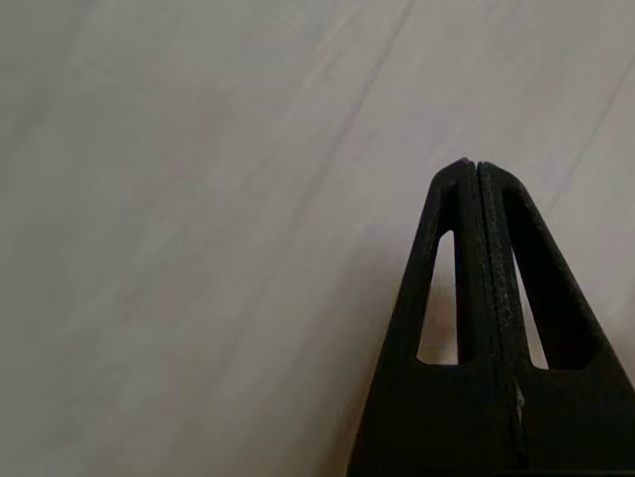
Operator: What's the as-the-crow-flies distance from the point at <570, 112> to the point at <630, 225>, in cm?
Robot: 11.8 centimeters
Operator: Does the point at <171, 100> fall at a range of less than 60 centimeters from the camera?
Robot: yep
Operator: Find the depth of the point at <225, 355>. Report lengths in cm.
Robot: 52.9 centimeters
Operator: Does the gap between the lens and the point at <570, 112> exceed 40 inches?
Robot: nope
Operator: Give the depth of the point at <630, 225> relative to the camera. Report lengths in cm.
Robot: 47.3 centimeters
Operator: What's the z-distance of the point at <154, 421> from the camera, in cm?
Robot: 56.5 centimeters
